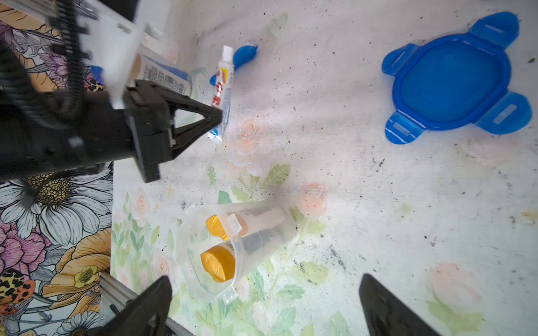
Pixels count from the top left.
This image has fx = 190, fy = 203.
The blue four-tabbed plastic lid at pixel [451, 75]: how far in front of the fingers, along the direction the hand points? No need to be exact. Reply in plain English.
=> Moving straight along its axis, the tool tip reaches the level of the blue four-tabbed plastic lid at pixel [451, 75] after 15 centimetres.
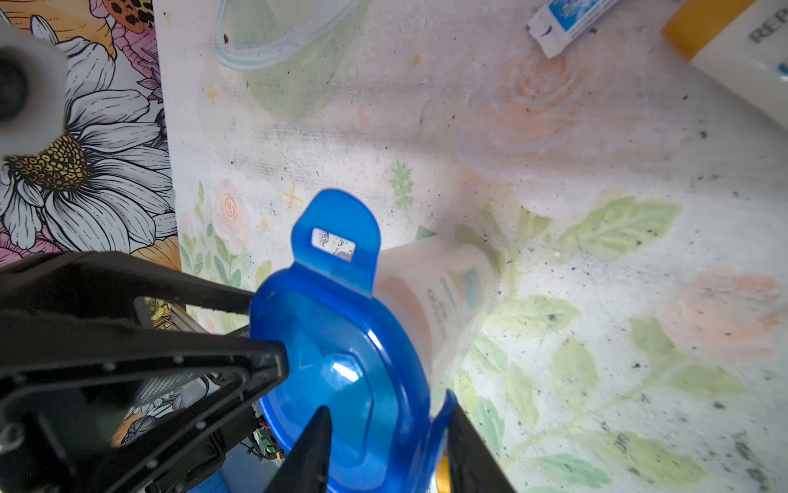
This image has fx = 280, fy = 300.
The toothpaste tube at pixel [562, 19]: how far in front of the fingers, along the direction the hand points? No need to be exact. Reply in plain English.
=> Moving straight along its axis, the tool tip reaches the level of the toothpaste tube at pixel [562, 19] after 13 centimetres.
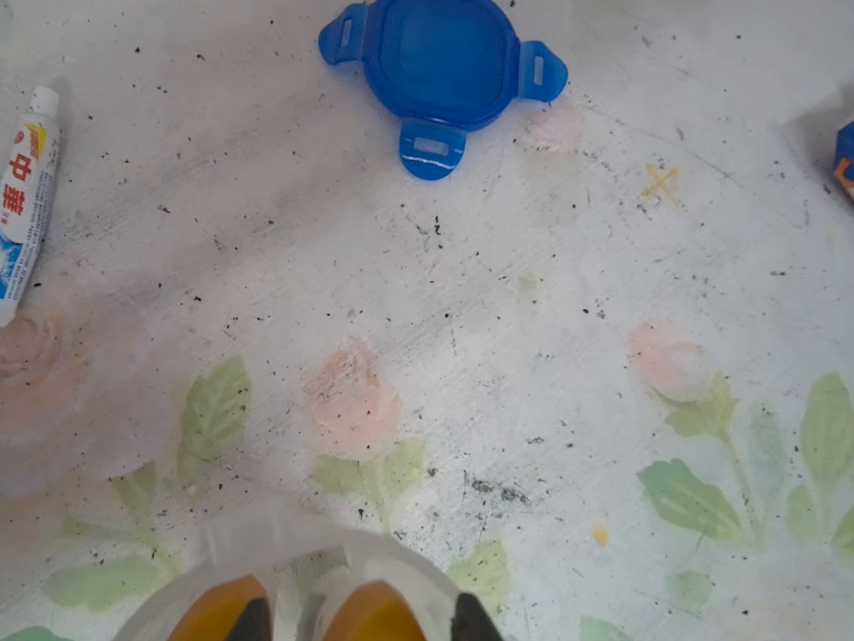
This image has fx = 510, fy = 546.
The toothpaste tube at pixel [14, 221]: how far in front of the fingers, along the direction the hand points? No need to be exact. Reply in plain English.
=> Moving straight along its axis, the tool tip reaches the level of the toothpaste tube at pixel [14, 221] after 17 centimetres.
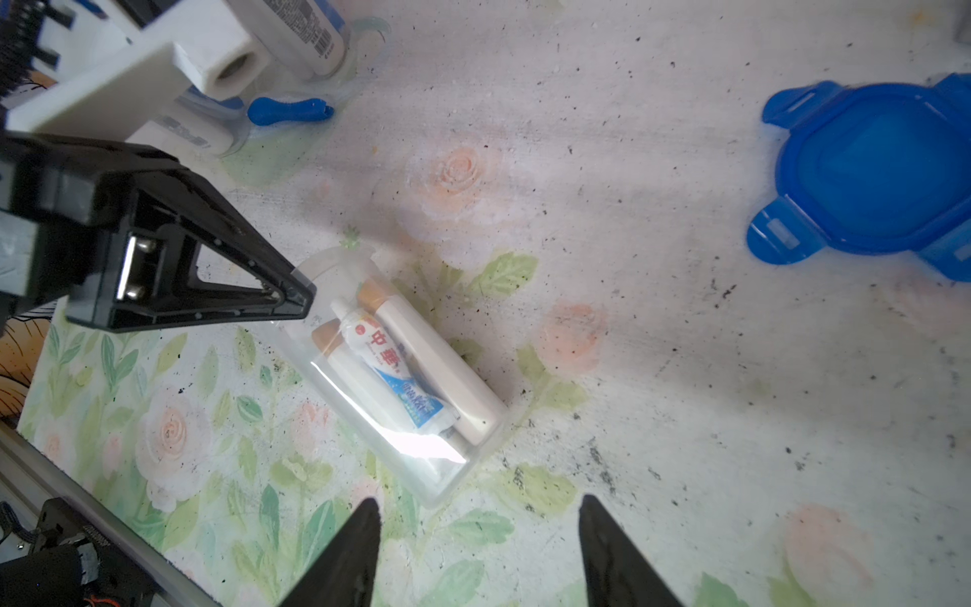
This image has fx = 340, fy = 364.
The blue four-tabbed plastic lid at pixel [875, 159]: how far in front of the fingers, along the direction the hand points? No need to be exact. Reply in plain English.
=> Moving straight along its axis, the tool tip reaches the level of the blue four-tabbed plastic lid at pixel [875, 159] after 13 centimetres.
